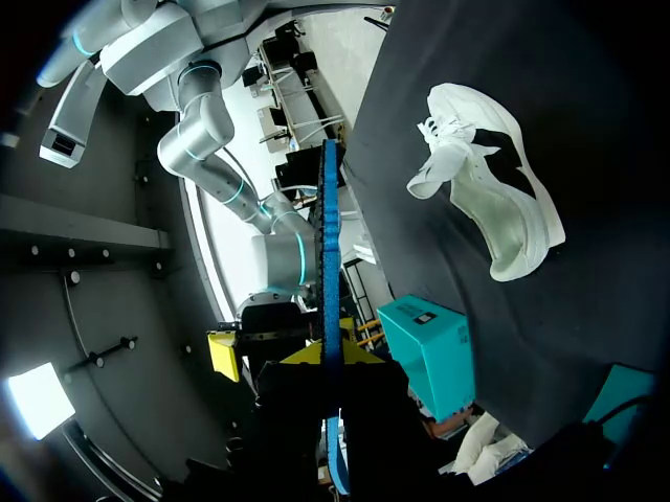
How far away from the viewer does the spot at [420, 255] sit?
61.4 centimetres
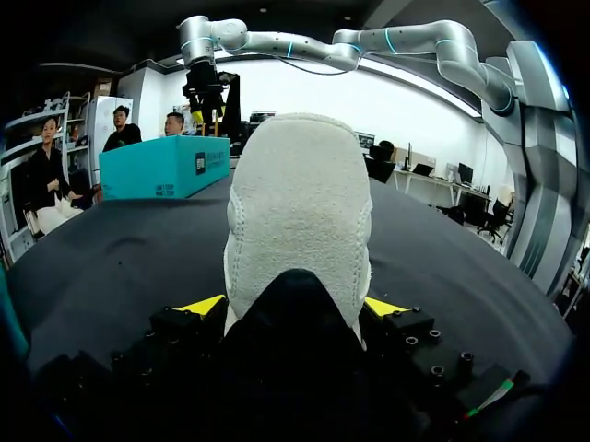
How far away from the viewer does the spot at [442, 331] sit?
10.1 centimetres
